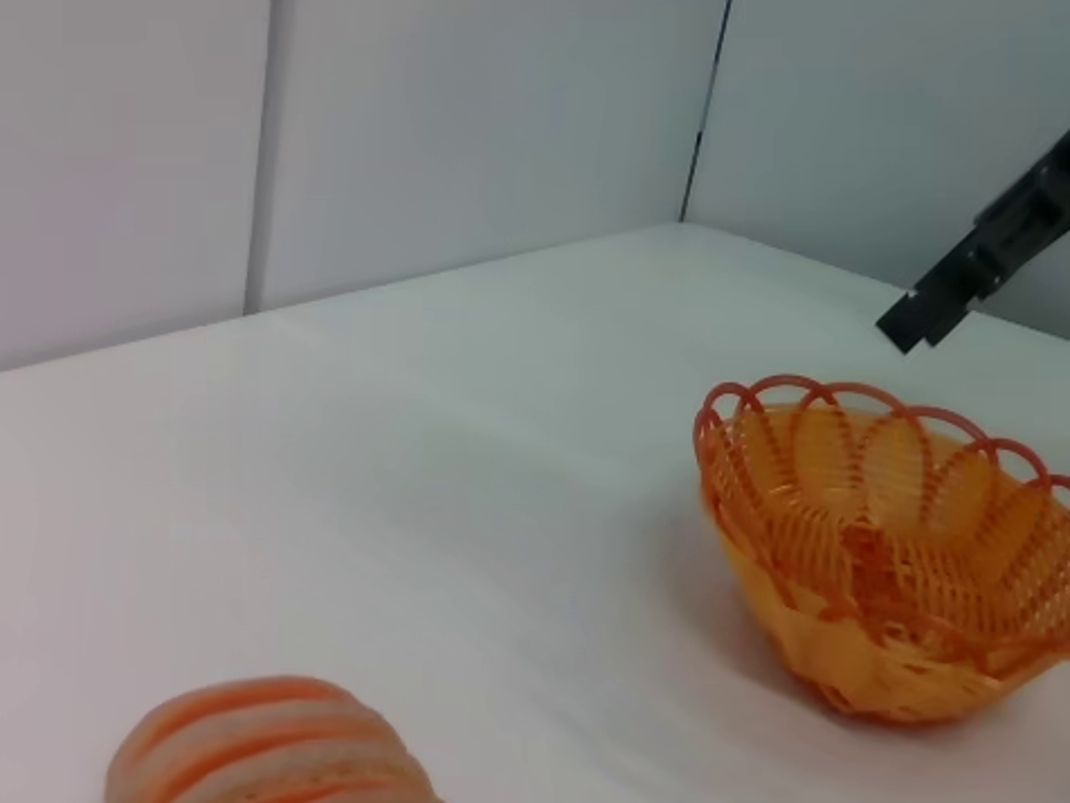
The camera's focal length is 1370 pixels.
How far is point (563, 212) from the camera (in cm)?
79.0
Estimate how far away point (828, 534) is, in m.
0.447
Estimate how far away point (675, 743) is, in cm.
35.8
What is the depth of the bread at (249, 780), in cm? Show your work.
Actual size ≈ 6.3 cm
Edges: (106, 780), (430, 780)
Size in the image = 430 − 106 = 324 px
Distance from the camera = focal length × actual size / size in the image = 1370 × 6.3 / 324 = 26.6 cm
